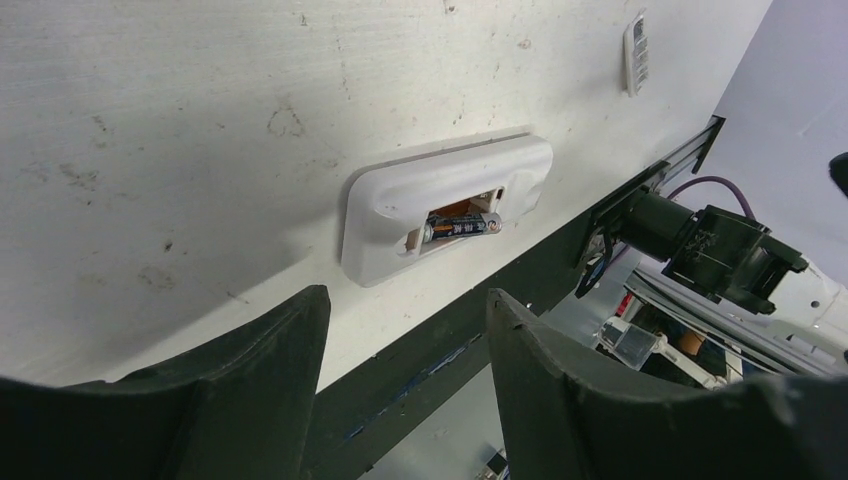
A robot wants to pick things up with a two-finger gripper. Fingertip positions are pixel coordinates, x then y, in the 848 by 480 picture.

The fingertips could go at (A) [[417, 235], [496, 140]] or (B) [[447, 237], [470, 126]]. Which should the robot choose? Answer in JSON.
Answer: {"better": "B", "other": "too_narrow"}

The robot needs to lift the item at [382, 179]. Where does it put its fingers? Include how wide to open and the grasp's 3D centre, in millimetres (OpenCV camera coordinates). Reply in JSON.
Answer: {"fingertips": [[439, 259], [464, 97]], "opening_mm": 85, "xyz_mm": [13, -26, 198]}

